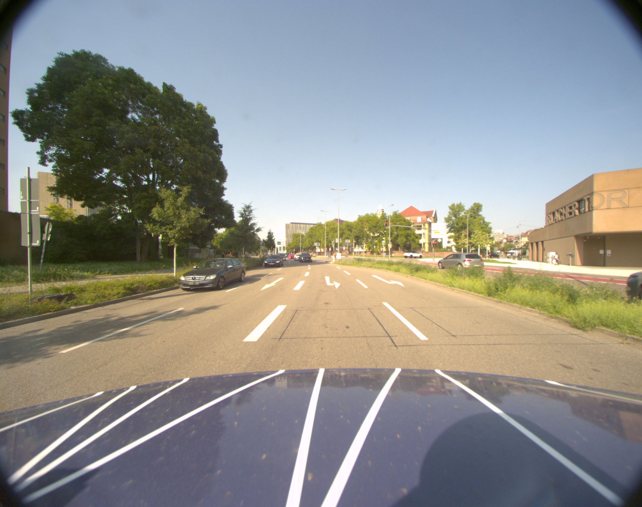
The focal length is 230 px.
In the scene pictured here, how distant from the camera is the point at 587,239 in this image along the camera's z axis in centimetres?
2065

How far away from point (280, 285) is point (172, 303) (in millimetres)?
5016

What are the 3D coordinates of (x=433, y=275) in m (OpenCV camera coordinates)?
(6.30, 1.08, 12.75)

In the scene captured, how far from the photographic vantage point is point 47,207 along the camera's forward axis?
41.7 metres

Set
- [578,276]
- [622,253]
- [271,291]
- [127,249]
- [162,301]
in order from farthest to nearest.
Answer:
[127,249] → [622,253] → [578,276] → [271,291] → [162,301]

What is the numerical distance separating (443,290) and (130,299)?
1221 cm

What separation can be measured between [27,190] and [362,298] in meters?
10.3

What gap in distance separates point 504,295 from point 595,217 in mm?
20562

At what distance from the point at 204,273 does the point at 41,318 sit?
4795mm

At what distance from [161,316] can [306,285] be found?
6.61m

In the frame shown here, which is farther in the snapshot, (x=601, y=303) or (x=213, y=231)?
(x=213, y=231)

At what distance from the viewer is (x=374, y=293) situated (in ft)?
29.8

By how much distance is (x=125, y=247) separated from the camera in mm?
29473

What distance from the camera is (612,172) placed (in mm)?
17381

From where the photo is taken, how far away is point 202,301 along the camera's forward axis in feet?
27.7

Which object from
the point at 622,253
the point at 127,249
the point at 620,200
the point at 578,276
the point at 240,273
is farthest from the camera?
the point at 127,249

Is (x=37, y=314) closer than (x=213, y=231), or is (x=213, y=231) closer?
(x=37, y=314)

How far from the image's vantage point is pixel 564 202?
2332 cm

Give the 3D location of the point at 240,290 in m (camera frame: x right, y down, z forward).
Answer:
(-3.99, 1.65, 10.95)

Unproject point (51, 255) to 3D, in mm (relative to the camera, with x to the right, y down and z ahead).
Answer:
(-25488, -79, 21249)

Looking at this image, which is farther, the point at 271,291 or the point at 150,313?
the point at 271,291

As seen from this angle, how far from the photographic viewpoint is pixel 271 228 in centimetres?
4302

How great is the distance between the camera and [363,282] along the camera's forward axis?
12.3 metres
